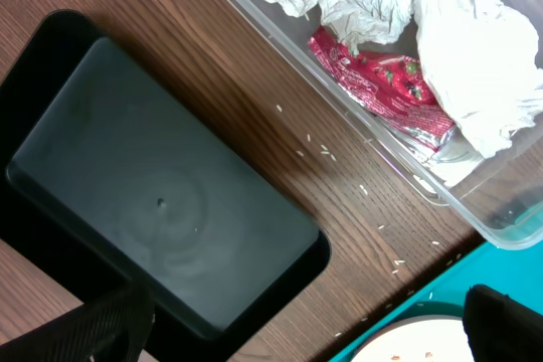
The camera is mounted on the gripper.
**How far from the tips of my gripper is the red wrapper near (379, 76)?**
Approximately 0.184 meters

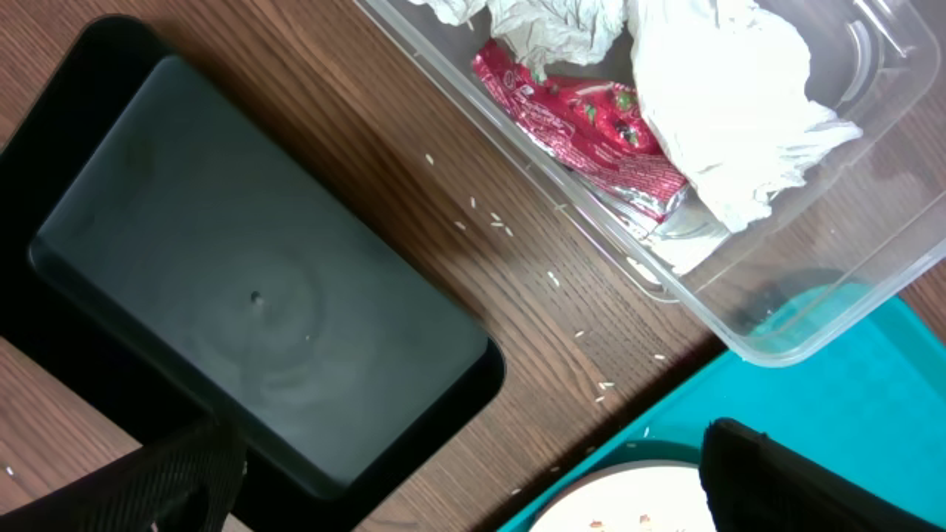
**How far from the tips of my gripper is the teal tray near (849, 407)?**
Approximately 0.307 meters

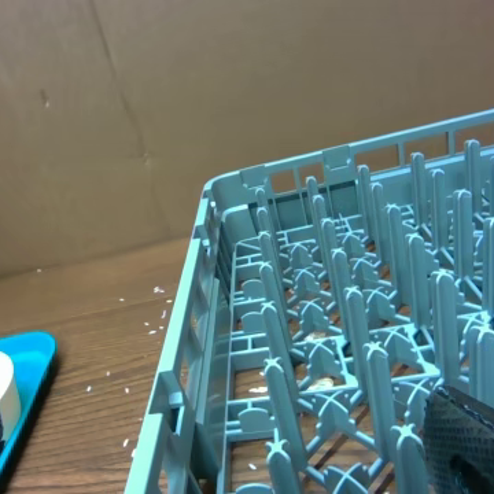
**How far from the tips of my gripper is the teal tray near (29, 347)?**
Approximately 0.432 meters

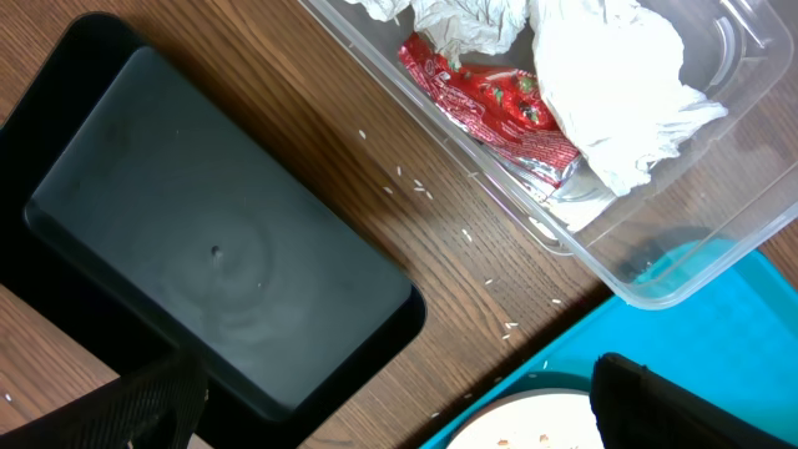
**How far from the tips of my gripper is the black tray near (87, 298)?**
Approximately 0.305 meters

